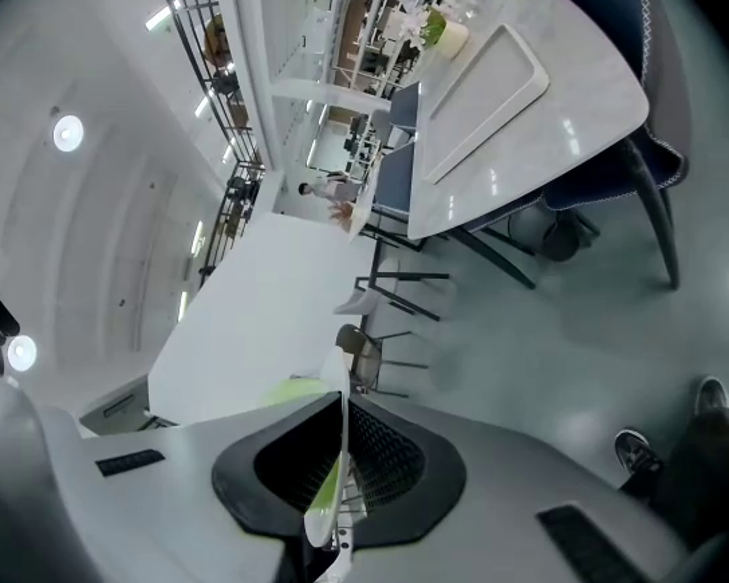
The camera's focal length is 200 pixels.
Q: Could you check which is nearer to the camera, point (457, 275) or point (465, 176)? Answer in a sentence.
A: Point (465, 176) is closer.
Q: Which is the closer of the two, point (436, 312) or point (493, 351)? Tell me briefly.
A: Point (493, 351), I think.
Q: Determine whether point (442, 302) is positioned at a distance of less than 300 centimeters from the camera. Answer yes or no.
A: yes
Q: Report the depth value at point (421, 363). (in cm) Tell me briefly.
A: About 150 centimeters from the camera.
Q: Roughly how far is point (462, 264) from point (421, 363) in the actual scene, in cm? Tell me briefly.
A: Just about 79 centimeters.
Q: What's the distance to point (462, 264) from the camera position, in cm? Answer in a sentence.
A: The depth is 132 centimeters.
